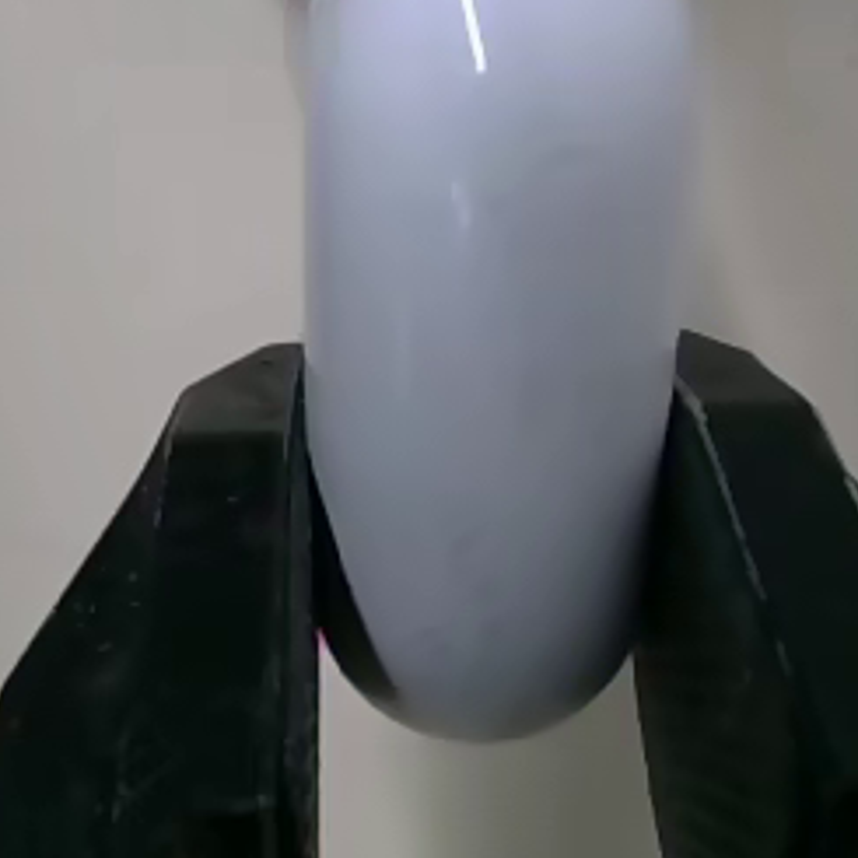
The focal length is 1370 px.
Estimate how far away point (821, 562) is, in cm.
6.5
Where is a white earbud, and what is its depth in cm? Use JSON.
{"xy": [499, 15], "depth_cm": 6.7}
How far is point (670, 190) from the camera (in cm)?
7.2
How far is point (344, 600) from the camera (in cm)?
7.5
